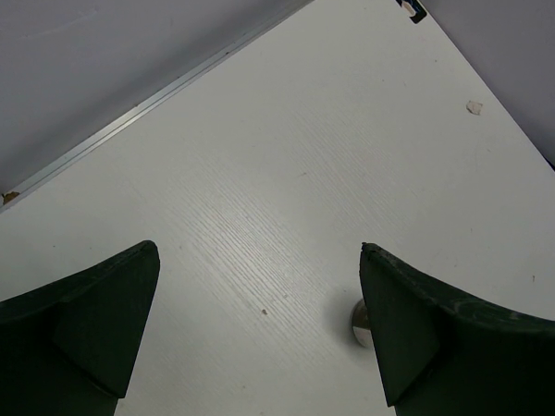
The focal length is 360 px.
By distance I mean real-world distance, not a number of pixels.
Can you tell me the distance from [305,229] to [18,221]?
0.298 m

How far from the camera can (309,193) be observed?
0.443 metres

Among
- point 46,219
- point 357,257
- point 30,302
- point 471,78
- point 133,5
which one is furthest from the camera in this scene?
point 471,78

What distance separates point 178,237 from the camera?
0.386m

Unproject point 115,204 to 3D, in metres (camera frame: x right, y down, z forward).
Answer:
(-0.168, -0.003, 0.372)

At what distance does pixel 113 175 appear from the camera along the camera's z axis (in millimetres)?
377

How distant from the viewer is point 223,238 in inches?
15.76

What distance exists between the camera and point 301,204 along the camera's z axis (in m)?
0.437

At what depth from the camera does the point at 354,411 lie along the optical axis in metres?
0.410

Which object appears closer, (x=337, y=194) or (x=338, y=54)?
(x=337, y=194)

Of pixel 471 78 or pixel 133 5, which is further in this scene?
pixel 471 78

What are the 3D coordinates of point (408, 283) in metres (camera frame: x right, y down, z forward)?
(0.035, 0.020, 0.097)

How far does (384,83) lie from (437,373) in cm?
49.3

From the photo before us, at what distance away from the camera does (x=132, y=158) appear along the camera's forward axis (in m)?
0.386

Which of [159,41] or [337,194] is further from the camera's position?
[337,194]

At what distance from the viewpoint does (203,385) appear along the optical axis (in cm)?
36.7

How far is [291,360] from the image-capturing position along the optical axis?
39.9 centimetres

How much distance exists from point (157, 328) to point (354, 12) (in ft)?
1.601

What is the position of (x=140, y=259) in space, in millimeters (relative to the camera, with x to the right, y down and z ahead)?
(-49, 18, 128)

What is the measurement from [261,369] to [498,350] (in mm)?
367

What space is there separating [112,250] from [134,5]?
0.748 ft

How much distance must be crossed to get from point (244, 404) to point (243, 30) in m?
0.447

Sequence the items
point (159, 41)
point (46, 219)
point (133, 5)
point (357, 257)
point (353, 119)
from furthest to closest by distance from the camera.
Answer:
1. point (353, 119)
2. point (357, 257)
3. point (159, 41)
4. point (46, 219)
5. point (133, 5)
